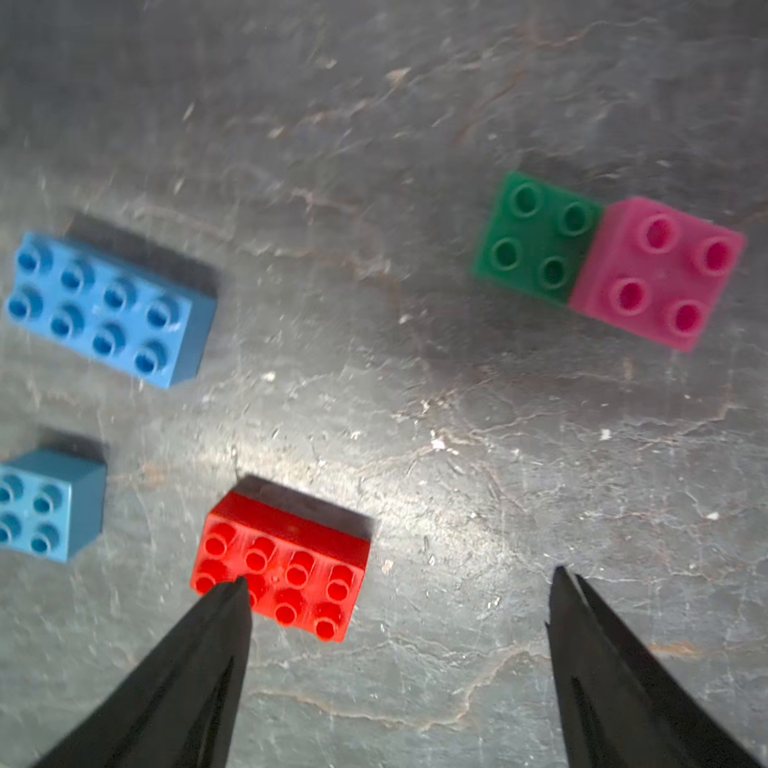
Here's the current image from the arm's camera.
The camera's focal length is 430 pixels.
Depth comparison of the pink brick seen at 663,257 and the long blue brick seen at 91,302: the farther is the long blue brick.
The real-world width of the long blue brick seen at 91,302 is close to 3.4 cm.
